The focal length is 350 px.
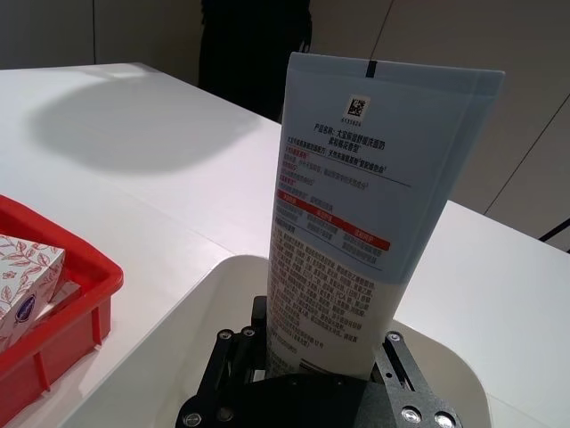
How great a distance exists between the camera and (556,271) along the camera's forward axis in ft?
2.066

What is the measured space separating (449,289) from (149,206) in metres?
0.447

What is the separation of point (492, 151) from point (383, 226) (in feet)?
5.595

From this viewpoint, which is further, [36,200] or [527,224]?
[527,224]

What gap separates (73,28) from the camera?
1213 mm

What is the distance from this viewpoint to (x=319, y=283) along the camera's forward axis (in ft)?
0.367

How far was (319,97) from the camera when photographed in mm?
95

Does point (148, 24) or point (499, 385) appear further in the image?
point (148, 24)

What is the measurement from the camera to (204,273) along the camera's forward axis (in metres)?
0.417

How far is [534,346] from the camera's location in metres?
0.462

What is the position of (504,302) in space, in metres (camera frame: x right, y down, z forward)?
(0.325, 0.130, 0.518)

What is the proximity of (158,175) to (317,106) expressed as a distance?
502mm

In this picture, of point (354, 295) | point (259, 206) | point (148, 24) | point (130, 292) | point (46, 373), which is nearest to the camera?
point (354, 295)

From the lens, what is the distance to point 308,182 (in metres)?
0.104

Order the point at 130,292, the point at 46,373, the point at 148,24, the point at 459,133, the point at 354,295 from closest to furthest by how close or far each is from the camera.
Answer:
the point at 459,133 < the point at 354,295 < the point at 46,373 < the point at 130,292 < the point at 148,24

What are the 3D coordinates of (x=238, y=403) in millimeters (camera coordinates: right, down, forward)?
(-15, 57, 105)

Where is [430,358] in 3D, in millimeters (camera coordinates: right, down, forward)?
(107, 106, 258)

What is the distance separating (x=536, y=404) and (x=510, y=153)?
1.396 meters

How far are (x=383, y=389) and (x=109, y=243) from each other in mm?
385

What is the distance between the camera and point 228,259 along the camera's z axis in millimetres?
259

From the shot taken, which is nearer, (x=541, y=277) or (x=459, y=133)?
(x=459, y=133)

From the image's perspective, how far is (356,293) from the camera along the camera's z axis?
0.345ft

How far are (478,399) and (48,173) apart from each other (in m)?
0.558
